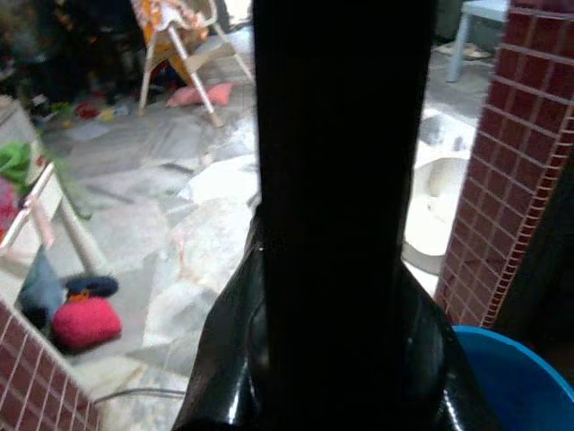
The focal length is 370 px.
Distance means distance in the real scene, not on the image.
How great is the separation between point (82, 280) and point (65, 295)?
70 millimetres

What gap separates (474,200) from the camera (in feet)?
2.374

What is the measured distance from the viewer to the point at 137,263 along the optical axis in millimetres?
1218

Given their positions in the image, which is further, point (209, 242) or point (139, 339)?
point (209, 242)

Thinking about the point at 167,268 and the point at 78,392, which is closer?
the point at 78,392

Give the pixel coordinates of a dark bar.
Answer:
[341,180]

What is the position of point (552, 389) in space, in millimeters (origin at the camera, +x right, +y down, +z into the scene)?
(413, 274, 570)

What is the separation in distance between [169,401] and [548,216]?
863 mm

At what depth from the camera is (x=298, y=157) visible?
5.8cm

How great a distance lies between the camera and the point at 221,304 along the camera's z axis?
8.0cm

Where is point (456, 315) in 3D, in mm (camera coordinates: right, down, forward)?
(407, 246, 881)

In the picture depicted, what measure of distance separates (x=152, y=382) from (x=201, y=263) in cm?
39.0

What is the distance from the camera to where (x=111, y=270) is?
3.942ft

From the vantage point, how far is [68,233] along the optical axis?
3.416ft

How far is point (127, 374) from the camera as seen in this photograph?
91.5 centimetres

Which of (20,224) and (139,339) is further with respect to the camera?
(139,339)

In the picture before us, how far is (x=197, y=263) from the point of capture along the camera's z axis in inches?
46.91

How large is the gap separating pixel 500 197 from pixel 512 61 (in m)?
0.226
